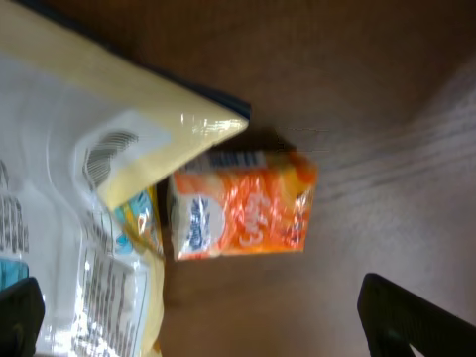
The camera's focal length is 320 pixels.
**Question:** Cropping steadily from the left border, which object starts losing pixels first: the orange plastic-wrapped tissue pack or the barcode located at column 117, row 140?
a: the orange plastic-wrapped tissue pack
b: the barcode
**Answer:** b

**Question:** If you cut out the orange plastic-wrapped tissue pack and the barcode and pasted them in a row keeping their left-to-right order, which would be leftmost, the barcode or the orange plastic-wrapped tissue pack?
a: the orange plastic-wrapped tissue pack
b: the barcode
**Answer:** b

